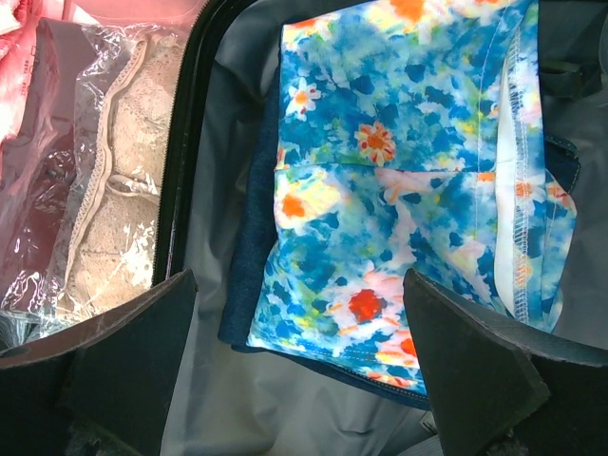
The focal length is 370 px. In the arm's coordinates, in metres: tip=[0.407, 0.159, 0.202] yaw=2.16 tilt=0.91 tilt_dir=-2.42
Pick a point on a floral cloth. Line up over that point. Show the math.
Floral cloth: at (399, 142)
Going straight down, the gripper lands at: (318, 269)
Offset right in the picture ≈ 0.048 m
Offset up in the picture ≈ 0.073 m
Picture right, in the arm's axes = (cos(yaw), sin(yaw)) = (cos(2.16), sin(2.16)) = (-0.556, 0.831)
Picture up, in the arm's axes = (-sin(yaw), cos(yaw)) = (-0.831, -0.556)
Move = offset right × picture right + offset up × picture up = 0.048 × (-0.556, 0.831) + 0.073 × (-0.831, -0.556) = (-0.087, -0.001) m
Target = tip + move = (0.407, 0.159) + (-0.087, -0.001) = (0.320, 0.158) m
Length of the move = √((-0.087)² + (-0.001)²) = 0.087 m
Lined up before moving (within 0.02 m)? 0.087 ≥ 0.02, so no
